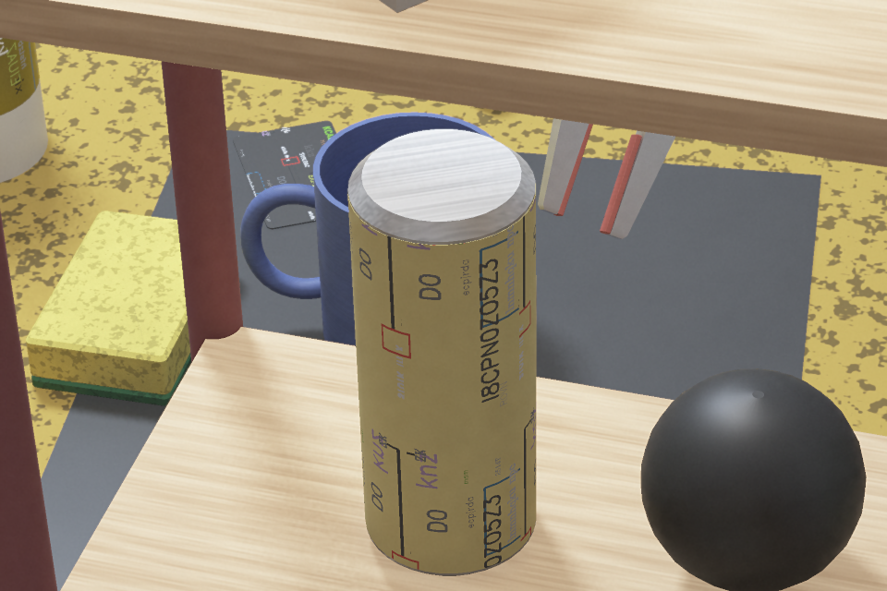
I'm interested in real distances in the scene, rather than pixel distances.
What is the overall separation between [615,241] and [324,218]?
18.3 centimetres

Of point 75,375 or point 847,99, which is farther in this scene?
point 75,375

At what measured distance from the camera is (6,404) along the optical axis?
0.747 metres

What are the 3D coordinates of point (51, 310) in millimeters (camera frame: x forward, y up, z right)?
(1283, -7, -184)

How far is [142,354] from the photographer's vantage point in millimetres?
1256

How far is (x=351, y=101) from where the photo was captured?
4.829ft

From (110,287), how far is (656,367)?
0.858 feet

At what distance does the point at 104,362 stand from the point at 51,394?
1.44 inches

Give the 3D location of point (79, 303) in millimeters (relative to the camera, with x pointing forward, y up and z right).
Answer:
(1287, -4, -172)

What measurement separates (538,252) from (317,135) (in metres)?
0.155

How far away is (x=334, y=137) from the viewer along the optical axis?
4.193 feet

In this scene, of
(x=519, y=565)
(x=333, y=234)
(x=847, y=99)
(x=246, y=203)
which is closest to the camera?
(x=847, y=99)

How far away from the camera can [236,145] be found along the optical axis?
1438 mm

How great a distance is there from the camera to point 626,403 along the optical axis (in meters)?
0.894

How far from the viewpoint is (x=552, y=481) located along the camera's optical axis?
2.835 ft

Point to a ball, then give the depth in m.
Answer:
[753, 480], 0.779 m

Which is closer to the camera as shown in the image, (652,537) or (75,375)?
(652,537)

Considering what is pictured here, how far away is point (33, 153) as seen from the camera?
56.19 inches
